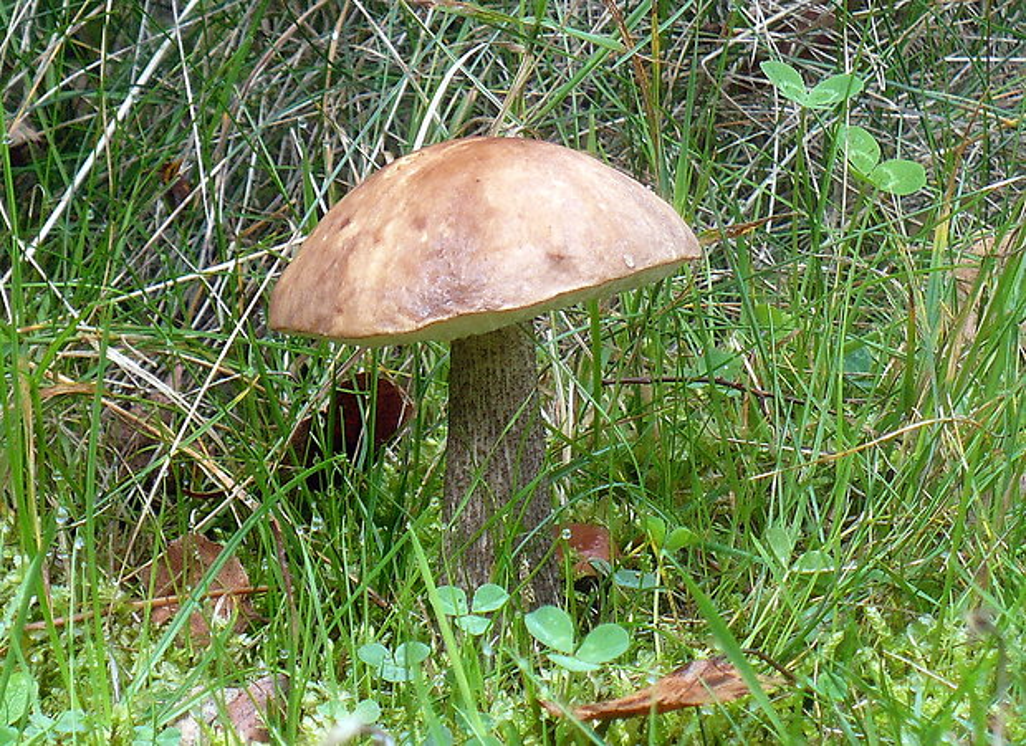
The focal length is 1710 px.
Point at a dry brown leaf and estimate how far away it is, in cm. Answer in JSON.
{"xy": [672, 692], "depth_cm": 41.1}
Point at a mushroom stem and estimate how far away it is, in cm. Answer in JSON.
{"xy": [495, 460], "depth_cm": 49.3}
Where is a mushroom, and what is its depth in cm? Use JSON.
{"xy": [482, 303], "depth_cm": 41.4}
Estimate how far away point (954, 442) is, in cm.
49.0
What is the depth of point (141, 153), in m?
0.655
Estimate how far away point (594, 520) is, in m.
0.546
